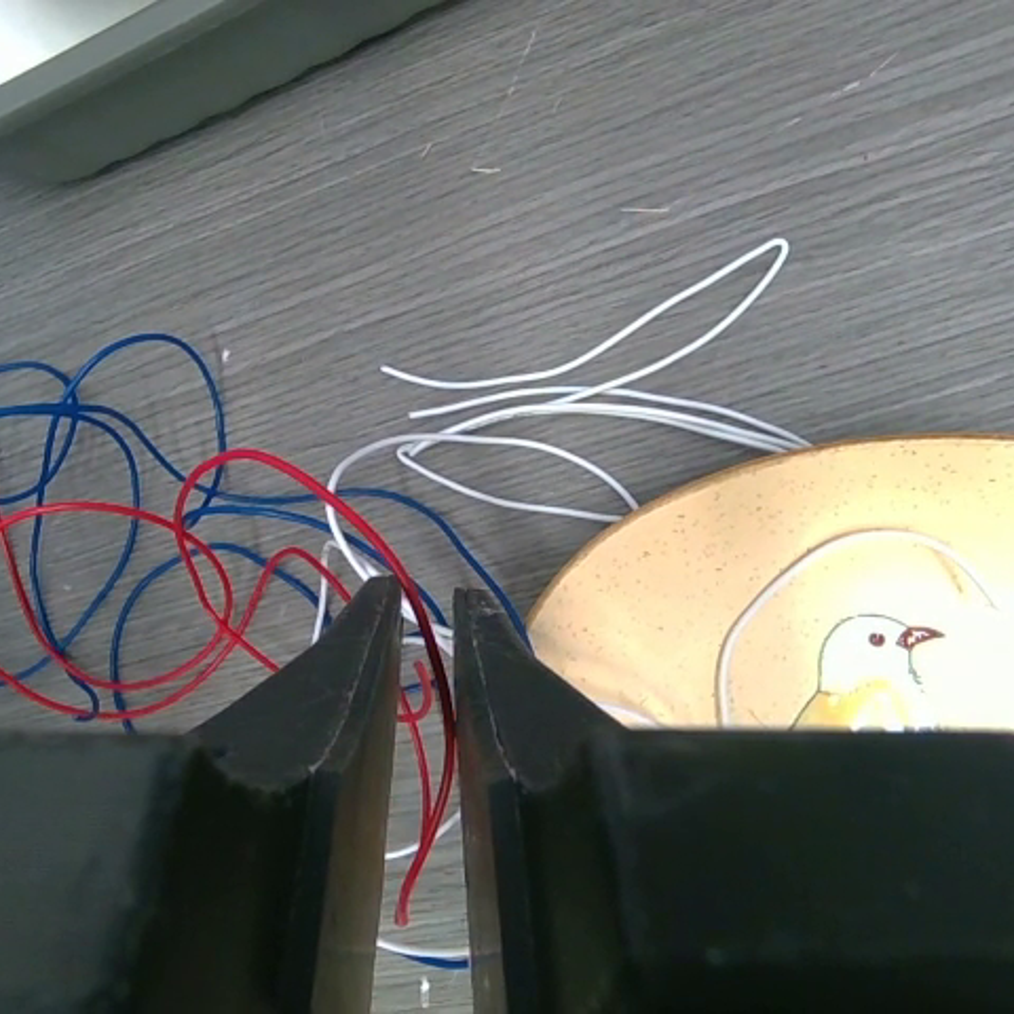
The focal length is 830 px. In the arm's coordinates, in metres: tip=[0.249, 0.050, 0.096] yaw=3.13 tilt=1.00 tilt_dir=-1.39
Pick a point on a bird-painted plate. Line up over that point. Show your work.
Bird-painted plate: pixel (911, 581)
Spot straight below the gripper: (513, 599)
Gap right in the picture ≈ 0.096 m
Gap up in the picture ≈ 0.004 m
Picture right, in the arm's axes = (cos(yaw), sin(yaw)) = (cos(3.13), sin(3.13)) = (-1.000, 0.012)
Picture up, in the arm's axes = (-sin(yaw), cos(yaw)) = (-0.012, -1.000)
Move = gap right × picture right + gap up × picture up = 0.096 × (-1.000, 0.012) + 0.004 × (-0.012, -1.000) = (-0.096, -0.003) m
New position = tip + move = (0.249, 0.050) + (-0.096, -0.003) = (0.153, 0.047) m
Distance to move = √((-0.096)² + (-0.003)²) = 0.096 m
Already lined up (within 0.02 m)? 0.096 ≥ 0.02, so no
